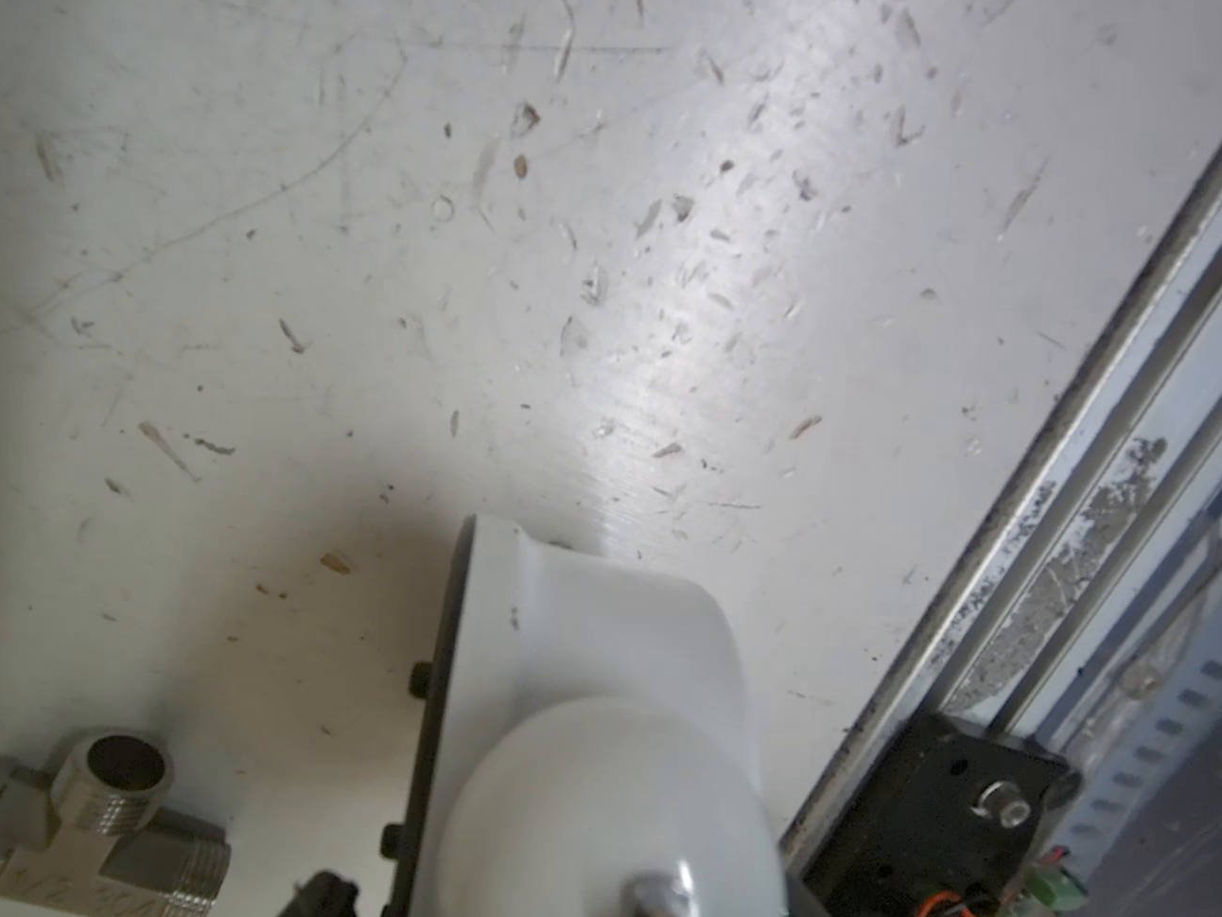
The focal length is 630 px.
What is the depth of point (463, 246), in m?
0.12
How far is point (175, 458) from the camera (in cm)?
12.2
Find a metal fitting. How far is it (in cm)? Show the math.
Location: (69, 841)
Endpoints: (65, 910), (89, 737)
Size in pixels = sqrt((89 - 65)^2 + (910 - 737)^2) = 175 px
Real size: about 3.9 cm
Depth = focal length * real size / size in pixels = 630 * 3.9 / 175 = 14.0 cm
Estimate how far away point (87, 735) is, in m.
0.14
